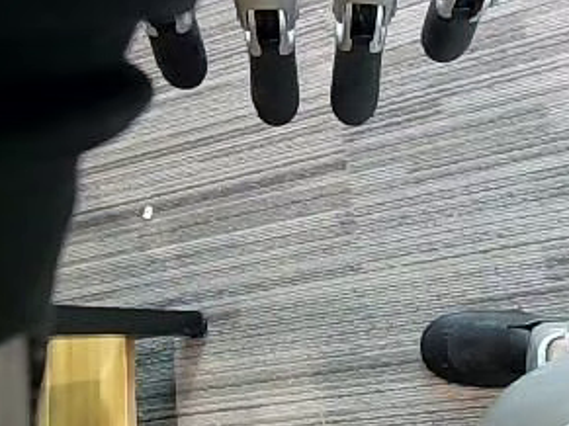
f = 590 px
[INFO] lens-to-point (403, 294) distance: 560 mm.
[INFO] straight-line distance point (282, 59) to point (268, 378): 504 mm.
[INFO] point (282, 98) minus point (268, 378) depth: -452 mm.
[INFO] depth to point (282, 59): 139 mm.
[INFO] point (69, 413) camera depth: 566 mm.
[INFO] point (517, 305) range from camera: 518 mm.
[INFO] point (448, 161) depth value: 558 mm.
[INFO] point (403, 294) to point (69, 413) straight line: 318 mm.
